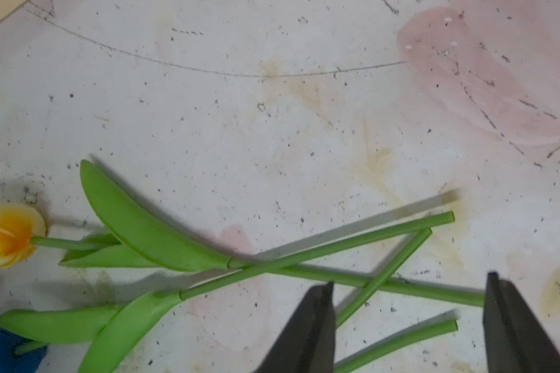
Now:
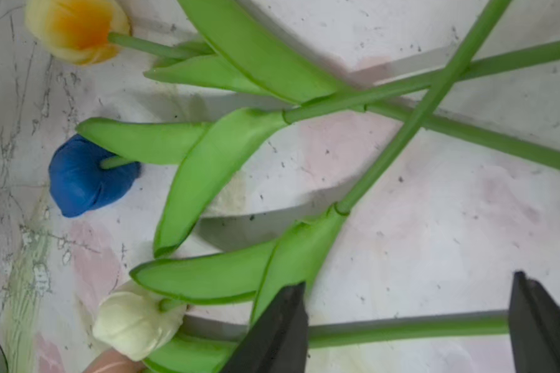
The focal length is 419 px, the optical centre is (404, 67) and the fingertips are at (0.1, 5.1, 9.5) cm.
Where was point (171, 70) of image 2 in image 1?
[83, 259]
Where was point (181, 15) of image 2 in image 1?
[91, 214]
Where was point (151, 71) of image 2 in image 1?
[64, 261]
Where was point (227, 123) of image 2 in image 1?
[136, 304]
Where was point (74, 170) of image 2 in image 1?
out of view
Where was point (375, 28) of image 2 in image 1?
[231, 207]
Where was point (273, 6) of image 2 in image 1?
[163, 200]
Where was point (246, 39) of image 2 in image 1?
[143, 228]
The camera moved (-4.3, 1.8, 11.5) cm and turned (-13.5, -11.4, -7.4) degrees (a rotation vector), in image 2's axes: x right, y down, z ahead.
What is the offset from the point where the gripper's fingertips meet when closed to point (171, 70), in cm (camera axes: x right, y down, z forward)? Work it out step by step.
Same point in image 1: (83, 259)
Lens distortion: small, but non-square pixels can throw off triangulation
Depth by eye ≈ 17.4 cm
Right of the camera = (x − centre x) × depth / focal length = (171 − 404) × 17.4 / 419 = -9.7 cm
Down from the camera = (y − centre y) × depth / focal length = (70 − 67) × 17.4 / 419 = 0.1 cm
From the fingertips = (right, down, depth) − fingertips = (-9.7, 0.1, 17.4) − (0.1, 5.1, 9.5) = (-9.8, -5.0, 7.9) cm
Between the fingers? no
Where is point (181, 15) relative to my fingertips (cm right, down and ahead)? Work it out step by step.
Same point in image 1: (91, 214)
Lens distortion: small, but non-square pixels can throw off triangulation
Depth by eye ≈ 19.0 cm
Right of the camera ≈ -10.1 cm
Down from the camera ≈ -2.2 cm
From the fingertips = (right, down, depth) − fingertips = (-10.1, -2.2, 19.0) − (0.1, 5.1, 9.5) = (-10.2, -7.3, 9.5) cm
Between the fingers? no
